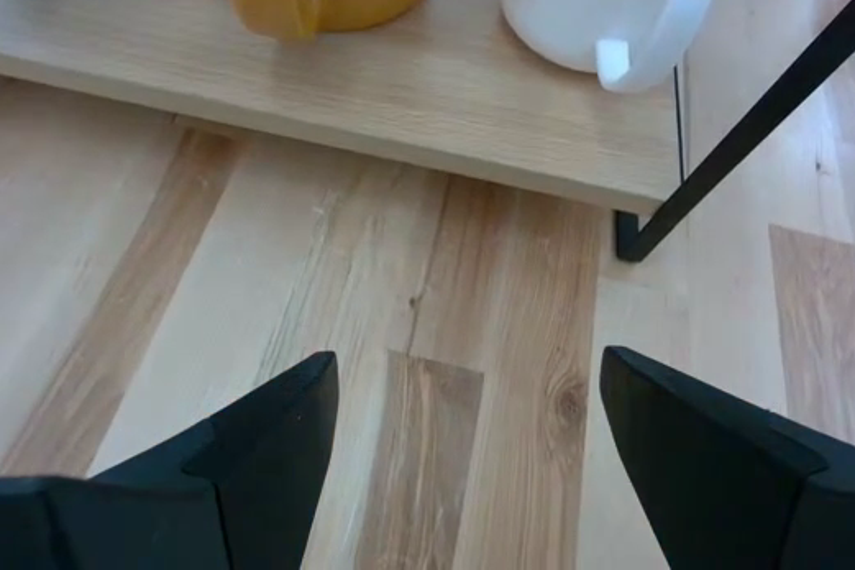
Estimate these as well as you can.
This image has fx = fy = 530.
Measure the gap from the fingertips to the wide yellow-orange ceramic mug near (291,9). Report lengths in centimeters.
It's 14.4 centimeters.
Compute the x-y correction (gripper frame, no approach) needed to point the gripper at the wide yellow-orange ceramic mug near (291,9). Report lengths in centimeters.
The gripper should go 5.4 centimeters to the left and 8.1 centimeters up.
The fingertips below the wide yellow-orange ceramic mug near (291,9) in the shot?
Yes.
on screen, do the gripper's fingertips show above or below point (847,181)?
The gripper's fingertips appear below point (847,181) in the picture.
